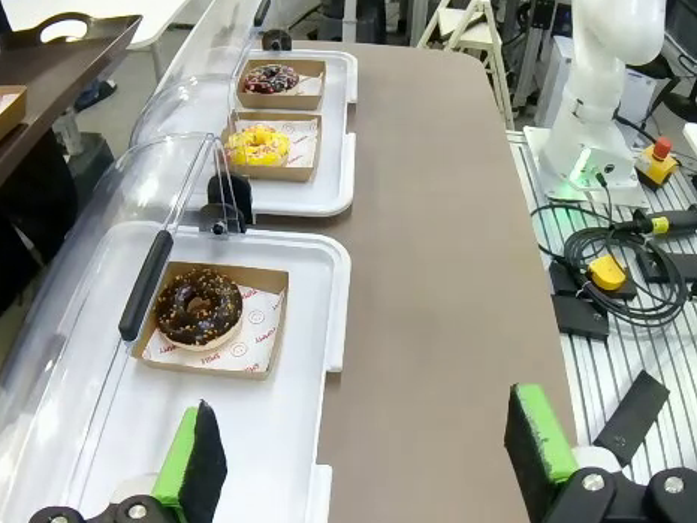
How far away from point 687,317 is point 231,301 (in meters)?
0.803

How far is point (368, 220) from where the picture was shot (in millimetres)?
755

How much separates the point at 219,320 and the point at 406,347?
20.9cm

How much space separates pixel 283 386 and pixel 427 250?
0.298 meters

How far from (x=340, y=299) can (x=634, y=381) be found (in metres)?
0.511

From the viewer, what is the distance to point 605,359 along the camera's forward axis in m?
0.825

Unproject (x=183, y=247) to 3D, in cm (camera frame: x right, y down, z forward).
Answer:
(-19.9, -1.7, 63.3)

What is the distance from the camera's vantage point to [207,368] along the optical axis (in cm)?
50.4

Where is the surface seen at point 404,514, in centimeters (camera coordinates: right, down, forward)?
(5.4, 23.0, 45.6)

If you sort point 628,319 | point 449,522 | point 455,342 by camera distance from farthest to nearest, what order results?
point 628,319, point 455,342, point 449,522

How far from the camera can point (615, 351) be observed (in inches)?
33.22

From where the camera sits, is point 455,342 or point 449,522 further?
point 455,342

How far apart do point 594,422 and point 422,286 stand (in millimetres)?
353

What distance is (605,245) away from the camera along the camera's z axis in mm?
957

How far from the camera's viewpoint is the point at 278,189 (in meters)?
0.752

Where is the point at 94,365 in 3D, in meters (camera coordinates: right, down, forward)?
(-0.248, 0.104, 0.488)

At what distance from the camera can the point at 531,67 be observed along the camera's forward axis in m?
2.431

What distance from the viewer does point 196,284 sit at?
0.564 m

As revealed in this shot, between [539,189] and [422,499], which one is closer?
[422,499]

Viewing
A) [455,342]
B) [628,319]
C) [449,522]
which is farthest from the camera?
[628,319]

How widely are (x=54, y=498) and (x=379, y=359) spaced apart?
0.357 metres

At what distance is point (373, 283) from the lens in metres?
0.665

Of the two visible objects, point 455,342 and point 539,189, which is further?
point 539,189
